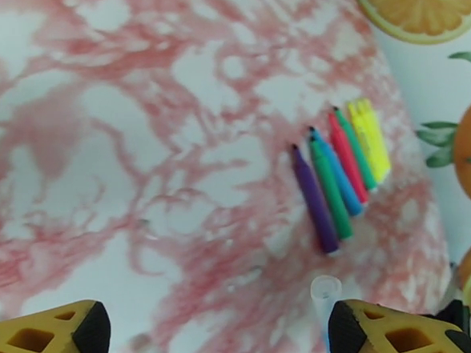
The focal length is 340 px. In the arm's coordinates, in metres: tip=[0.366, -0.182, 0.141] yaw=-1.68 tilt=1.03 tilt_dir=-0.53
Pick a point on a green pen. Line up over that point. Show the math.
Green pen: pixel (321, 163)
Spot straight below the gripper: (102, 301)
Error right in the picture ~ 0.216 m
Error up in the picture ~ 0.141 m
Picture right, in the arm's axes = (cos(yaw), sin(yaw)) = (cos(-1.68), sin(-1.68)) = (-0.109, -0.994)
Picture up, in the arm's axes = (-sin(yaw), cos(yaw)) = (0.994, -0.109)
Move = error right * picture right + error up * picture up = 0.216 * (-0.109, -0.994) + 0.141 * (0.994, -0.109) = (0.117, -0.230) m
Goal = tip + move = (0.366, -0.182) + (0.117, -0.230) = (0.483, -0.412) m
Length of the move = sqrt(0.117**2 + (-0.230)**2) = 0.258 m
Lined up before the move (within 0.02 m)? 0.258 >= 0.02, so no
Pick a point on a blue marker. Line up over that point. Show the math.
Blue marker: pixel (352, 202)
Spot straight below the gripper: (102, 301)
Error right in the picture ~ 0.269 m
Error up in the picture ~ 0.105 m
Picture right, in the arm's axes = (cos(yaw), sin(yaw)) = (cos(-1.68), sin(-1.68)) = (-0.109, -0.994)
Picture up, in the arm's axes = (-sin(yaw), cos(yaw)) = (0.994, -0.109)
Move = error right * picture right + error up * picture up = 0.269 * (-0.109, -0.994) + 0.105 * (0.994, -0.109) = (0.075, -0.279) m
Goal = tip + move = (0.366, -0.182) + (0.075, -0.279) = (0.441, -0.461) m
Length of the move = sqrt(0.075**2 + (-0.279)**2) = 0.289 m
Lined up before the move (within 0.02 m)? 0.289 >= 0.02, so no
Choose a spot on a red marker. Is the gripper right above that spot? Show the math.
Red marker: pixel (339, 138)
Spot straight below the gripper: (102, 301)
Error right in the picture ~ 0.259 m
Error up in the picture ~ 0.183 m
Picture right, in the arm's axes = (cos(yaw), sin(yaw)) = (cos(-1.68), sin(-1.68)) = (-0.109, -0.994)
Picture up, in the arm's axes = (-sin(yaw), cos(yaw)) = (0.994, -0.109)
Move = error right * picture right + error up * picture up = 0.259 * (-0.109, -0.994) + 0.183 * (0.994, -0.109) = (0.154, -0.277) m
Goal = tip + move = (0.366, -0.182) + (0.154, -0.277) = (0.520, -0.459) m
Length of the move = sqrt(0.154**2 + (-0.277)**2) = 0.317 m
Lined up (within 0.02 m)? 0.317 >= 0.02, so no
